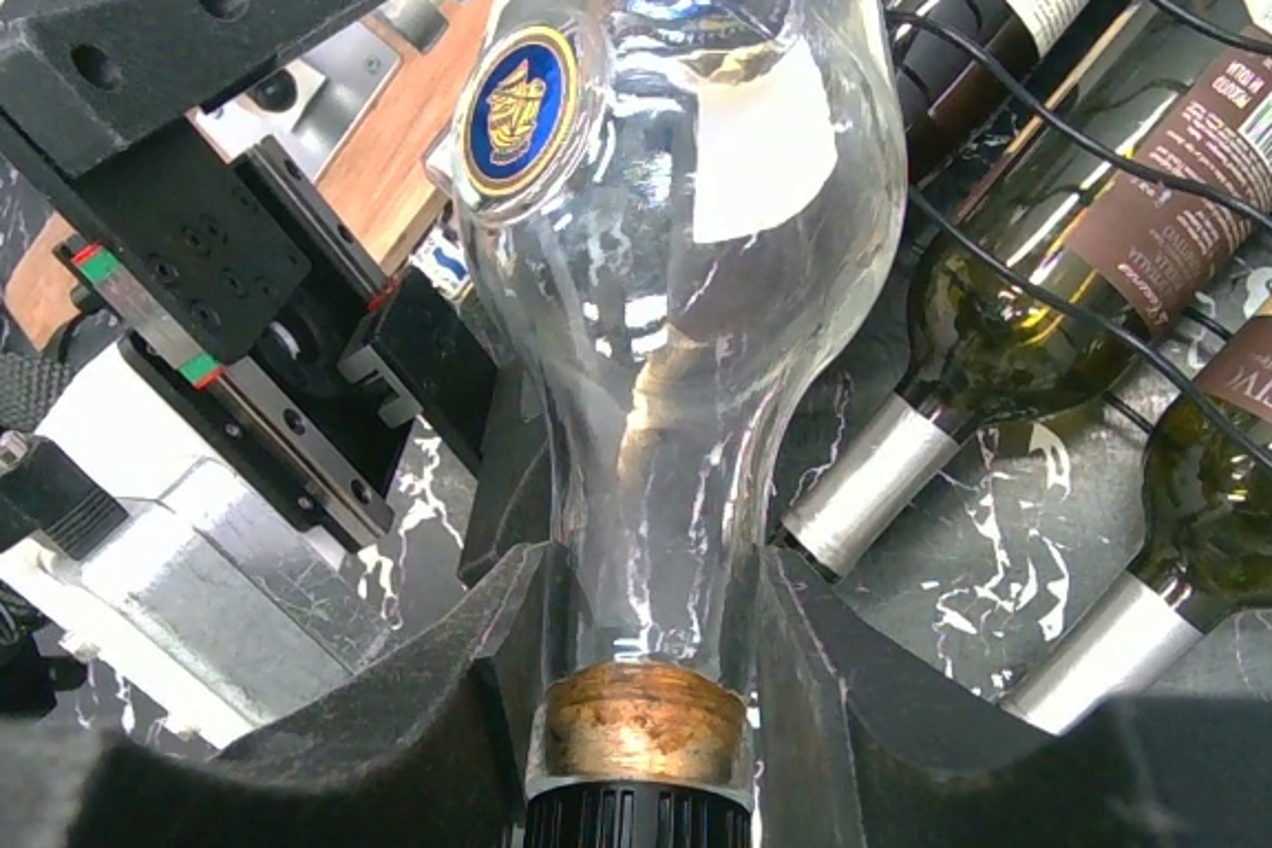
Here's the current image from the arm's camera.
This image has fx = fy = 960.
Which fits the blank to make this false, closer to or farther from: 'the wine bottle at 1220,113 is ___ the camera than the black cap at 634,846'?
Answer:
closer to
Tap the wine bottle at 1220,113 on its side nearest the black cap at 634,846. Does it scoot left or right as the camera sees it?
Answer:
right
From the camera's view, would pushing the brass-coloured cylinder at 641,716 on its left side make it slide toward the wine bottle at 1220,113?
Answer:
yes
